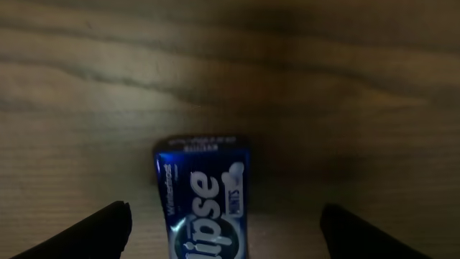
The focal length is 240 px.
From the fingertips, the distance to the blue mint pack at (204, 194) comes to 1.5 cm.
